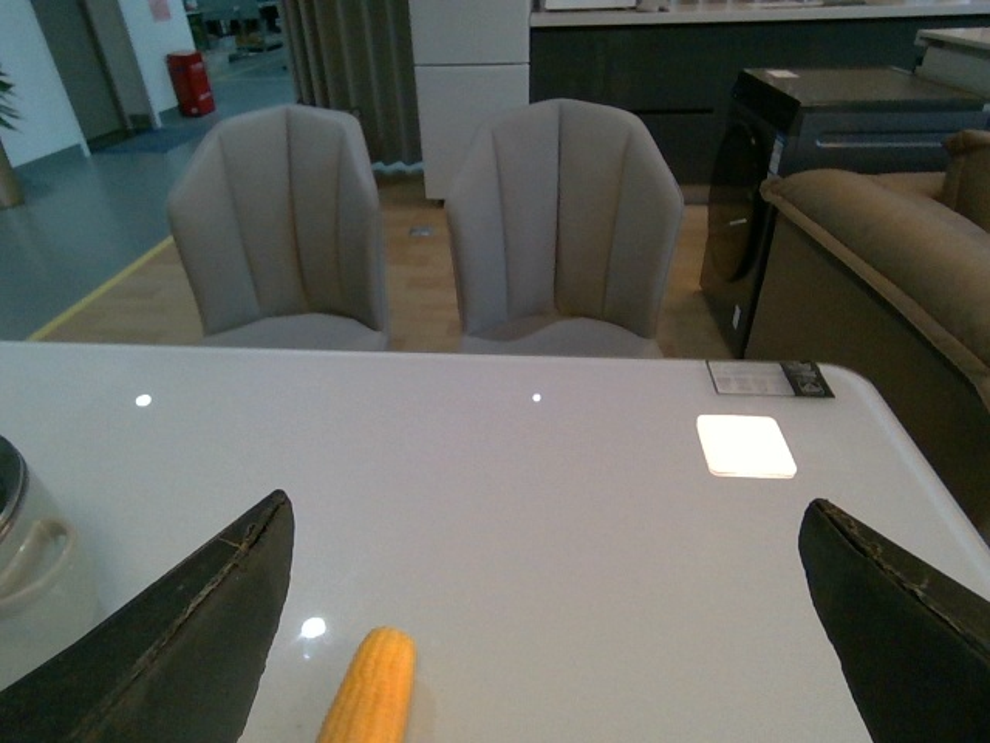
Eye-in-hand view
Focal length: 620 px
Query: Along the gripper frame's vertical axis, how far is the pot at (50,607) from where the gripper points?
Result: down: 264 millimeters
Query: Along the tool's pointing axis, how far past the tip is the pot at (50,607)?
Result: 197 millimeters
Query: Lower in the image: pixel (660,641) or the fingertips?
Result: pixel (660,641)
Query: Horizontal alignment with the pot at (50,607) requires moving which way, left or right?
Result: left
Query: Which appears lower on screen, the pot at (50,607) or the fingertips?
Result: the pot at (50,607)
